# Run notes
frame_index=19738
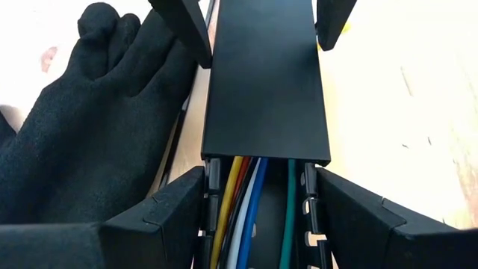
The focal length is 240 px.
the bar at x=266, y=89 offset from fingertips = Right by 0.0 centimeters, then up by 4.0 centimeters, then forward by 0.6 centimeters
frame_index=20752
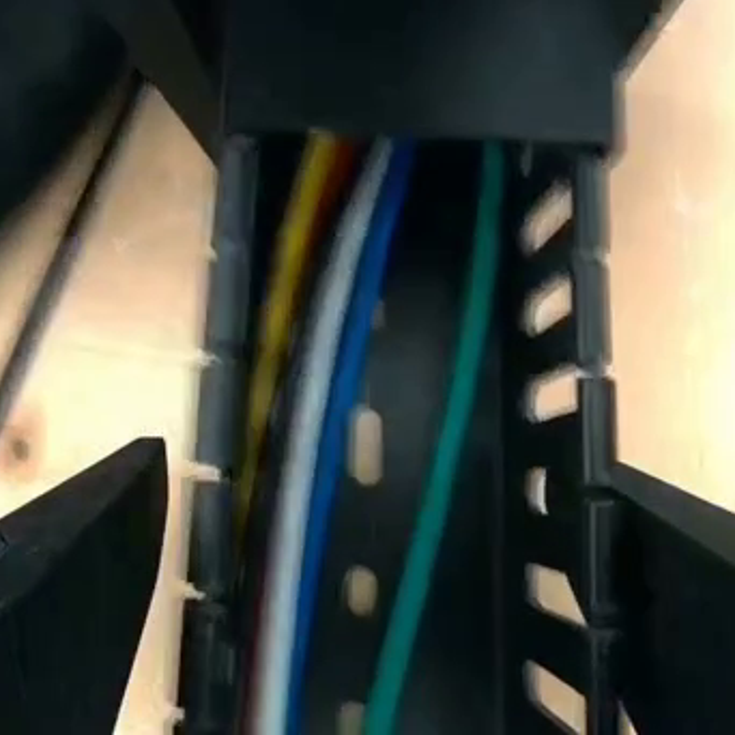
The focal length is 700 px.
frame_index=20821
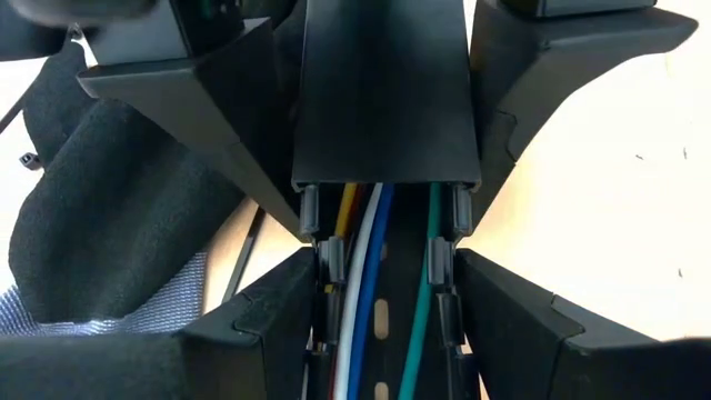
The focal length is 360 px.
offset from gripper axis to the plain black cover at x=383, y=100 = Left by 0.3 centimeters, then up by 4.8 centimeters
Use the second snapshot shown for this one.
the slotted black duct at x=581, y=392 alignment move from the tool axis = Right by 2.6 centimeters, then up by 2.0 centimeters
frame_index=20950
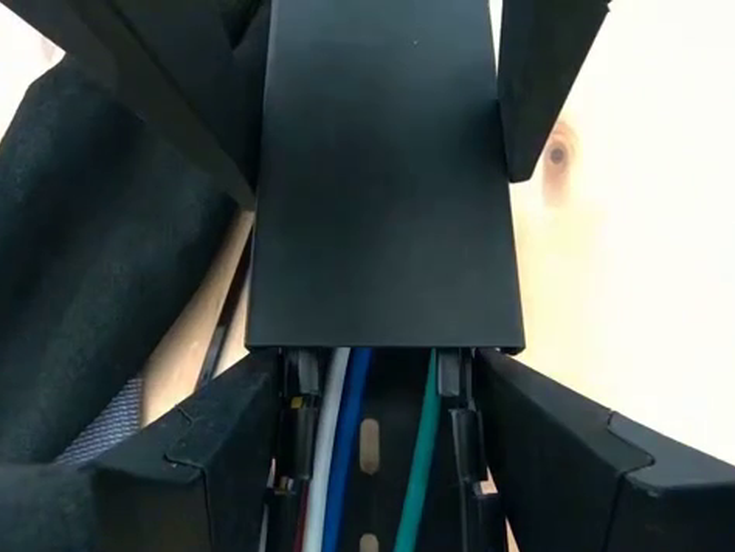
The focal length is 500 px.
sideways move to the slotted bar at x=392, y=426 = Right by 0.3 centimeters
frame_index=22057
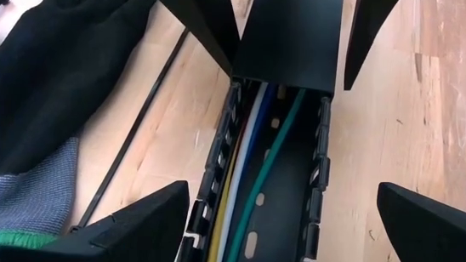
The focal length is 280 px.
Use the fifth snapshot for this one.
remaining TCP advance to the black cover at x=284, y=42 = 5.2 centimeters
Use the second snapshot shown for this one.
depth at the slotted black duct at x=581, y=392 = 9.1 centimeters
